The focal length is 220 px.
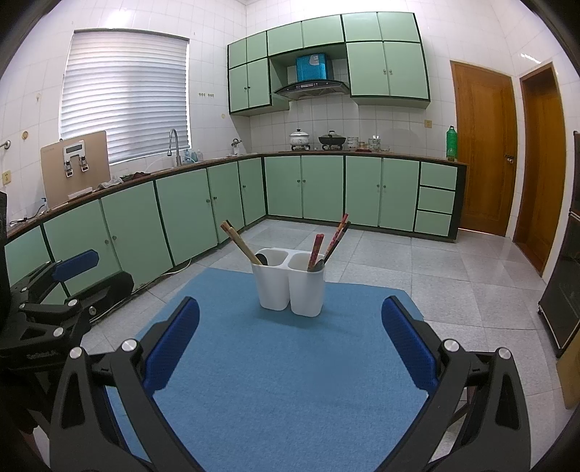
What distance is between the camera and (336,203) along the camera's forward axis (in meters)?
2.19

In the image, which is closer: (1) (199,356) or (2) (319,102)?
(1) (199,356)

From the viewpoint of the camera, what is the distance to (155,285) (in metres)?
1.40

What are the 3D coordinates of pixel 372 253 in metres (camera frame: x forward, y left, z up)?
(1.724, -0.660, -0.122)

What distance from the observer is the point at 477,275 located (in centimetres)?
125.2

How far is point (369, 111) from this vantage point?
2.08 metres

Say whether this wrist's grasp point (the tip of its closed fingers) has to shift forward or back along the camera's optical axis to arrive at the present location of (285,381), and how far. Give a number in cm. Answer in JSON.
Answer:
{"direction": "forward", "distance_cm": 18.2}

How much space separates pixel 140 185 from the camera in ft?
3.89

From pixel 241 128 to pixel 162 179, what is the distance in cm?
172.2

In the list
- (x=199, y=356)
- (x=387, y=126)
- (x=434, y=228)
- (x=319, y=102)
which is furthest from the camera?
(x=319, y=102)

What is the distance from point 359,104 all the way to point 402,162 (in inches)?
34.41

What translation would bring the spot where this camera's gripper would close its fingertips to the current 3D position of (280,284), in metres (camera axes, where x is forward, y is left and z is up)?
(0.312, 0.024, -0.056)

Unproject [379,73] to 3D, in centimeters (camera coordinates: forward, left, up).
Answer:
(152.2, -81.5, 151.6)

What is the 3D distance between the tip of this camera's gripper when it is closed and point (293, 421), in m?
0.26

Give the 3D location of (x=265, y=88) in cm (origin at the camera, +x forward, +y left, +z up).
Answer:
(208.2, 29.2, 168.0)

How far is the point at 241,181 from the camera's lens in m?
2.11

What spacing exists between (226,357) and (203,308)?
16.7cm

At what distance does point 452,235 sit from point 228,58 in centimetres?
330.4

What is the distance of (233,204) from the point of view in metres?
2.04

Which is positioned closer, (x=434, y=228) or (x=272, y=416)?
(x=272, y=416)

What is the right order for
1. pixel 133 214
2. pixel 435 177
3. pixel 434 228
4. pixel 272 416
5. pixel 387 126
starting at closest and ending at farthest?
pixel 272 416, pixel 133 214, pixel 435 177, pixel 434 228, pixel 387 126

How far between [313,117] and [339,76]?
0.63 m

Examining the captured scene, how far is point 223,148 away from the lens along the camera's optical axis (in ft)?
8.11

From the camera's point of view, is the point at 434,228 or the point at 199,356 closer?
the point at 199,356

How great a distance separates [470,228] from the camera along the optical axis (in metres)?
2.00

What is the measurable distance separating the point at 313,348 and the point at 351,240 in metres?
1.67

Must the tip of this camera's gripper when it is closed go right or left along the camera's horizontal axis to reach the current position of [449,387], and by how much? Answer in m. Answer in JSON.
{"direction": "right", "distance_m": 0.053}
